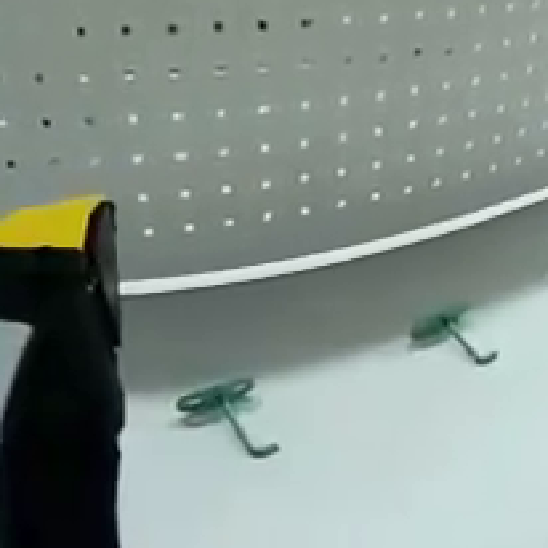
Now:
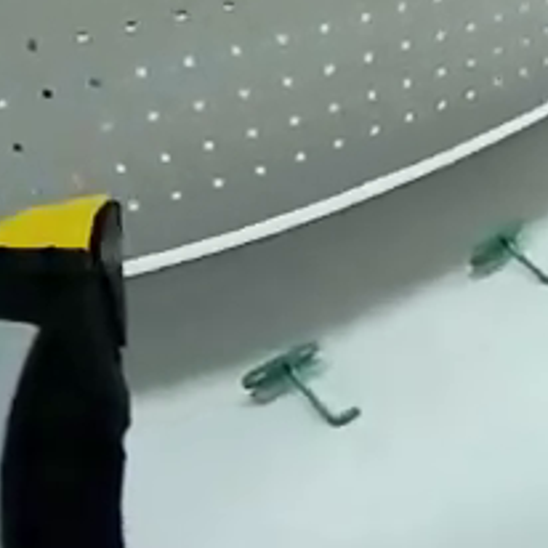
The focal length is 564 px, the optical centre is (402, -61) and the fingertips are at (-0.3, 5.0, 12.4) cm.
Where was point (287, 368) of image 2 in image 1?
[220, 399]
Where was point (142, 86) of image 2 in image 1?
[132, 131]
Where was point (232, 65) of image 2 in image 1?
[216, 125]
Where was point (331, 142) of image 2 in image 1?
[298, 208]
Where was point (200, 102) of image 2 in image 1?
[183, 153]
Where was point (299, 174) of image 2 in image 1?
[264, 232]
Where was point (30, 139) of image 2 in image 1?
[23, 159]
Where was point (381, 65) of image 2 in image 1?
[354, 145]
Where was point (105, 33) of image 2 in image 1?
[105, 78]
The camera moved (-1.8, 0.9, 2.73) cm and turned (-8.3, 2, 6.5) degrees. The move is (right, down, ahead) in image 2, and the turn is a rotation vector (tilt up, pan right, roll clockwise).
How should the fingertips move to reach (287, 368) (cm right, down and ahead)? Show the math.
Match in image 1: (220, 399)
Lens distortion: too large to triangulate
Depth ≈ 20.1 cm
Right of the camera ≈ -5.3 cm
Down from the camera ≈ 19.9 cm
Offset = (right, down, depth) - fingertips = (-5.3, 19.9, 20.1) - (-0.3, 5.0, 12.4) = (-5.0, 14.9, 7.7) cm
Would the fingertips close on that exact spot? no
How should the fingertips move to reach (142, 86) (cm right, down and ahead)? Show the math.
Match in image 1: (132, 131)
Lens distortion: too large to triangulate
Depth ≈ 25.5 cm
Right of the camera ≈ -13.1 cm
Down from the camera ≈ 7.4 cm
Offset = (right, down, depth) - fingertips = (-13.1, 7.4, 25.5) - (-0.3, 5.0, 12.4) = (-12.8, 2.4, 13.1) cm
Would the fingertips close on that exact spot? no
